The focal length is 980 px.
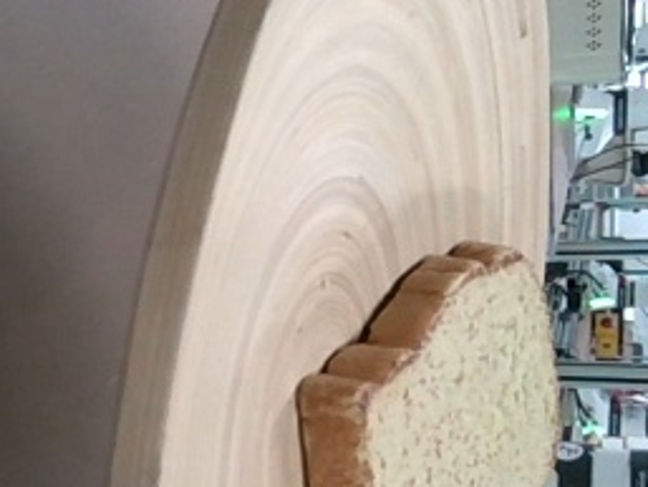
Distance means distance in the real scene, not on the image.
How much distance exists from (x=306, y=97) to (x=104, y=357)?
0.657 ft

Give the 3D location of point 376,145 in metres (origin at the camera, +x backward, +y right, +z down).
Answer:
(-0.242, 0.012, -0.023)

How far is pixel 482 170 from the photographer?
32.0 centimetres

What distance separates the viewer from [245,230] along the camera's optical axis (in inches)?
7.36

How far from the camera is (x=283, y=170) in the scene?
0.199 metres

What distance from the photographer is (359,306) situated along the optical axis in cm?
24.8

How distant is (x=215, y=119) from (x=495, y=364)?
7.61 inches

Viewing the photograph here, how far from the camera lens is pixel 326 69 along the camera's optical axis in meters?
0.211

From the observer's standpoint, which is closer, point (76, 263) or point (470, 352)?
point (470, 352)

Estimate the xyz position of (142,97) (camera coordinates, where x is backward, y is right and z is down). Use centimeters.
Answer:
(-40.8, -7.6, -6.0)

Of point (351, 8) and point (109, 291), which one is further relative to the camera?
point (109, 291)

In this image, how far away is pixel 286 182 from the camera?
200 millimetres

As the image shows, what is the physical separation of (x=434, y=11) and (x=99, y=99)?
0.520ft

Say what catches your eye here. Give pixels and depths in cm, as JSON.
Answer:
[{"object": "bread", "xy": [434, 460], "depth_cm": 26.7}]

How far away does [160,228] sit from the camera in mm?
124

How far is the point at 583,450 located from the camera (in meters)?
1.157

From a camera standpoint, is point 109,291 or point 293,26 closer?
point 293,26

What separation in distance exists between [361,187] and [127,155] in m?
0.181
